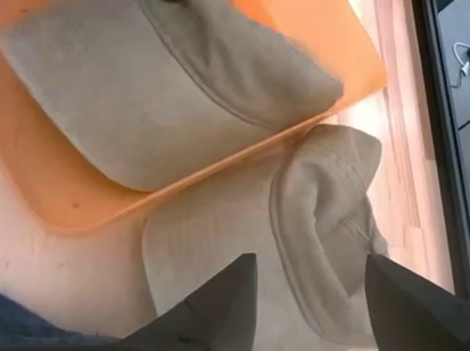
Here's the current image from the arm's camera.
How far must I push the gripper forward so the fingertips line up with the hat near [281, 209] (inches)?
Approximately 4.5 in.

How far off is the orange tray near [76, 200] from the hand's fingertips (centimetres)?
Approximately 16.3 cm.

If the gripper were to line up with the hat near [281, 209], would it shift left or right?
Left.

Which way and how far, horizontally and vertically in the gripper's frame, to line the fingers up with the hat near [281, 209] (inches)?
Left 0.4 in / down 1.0 in.

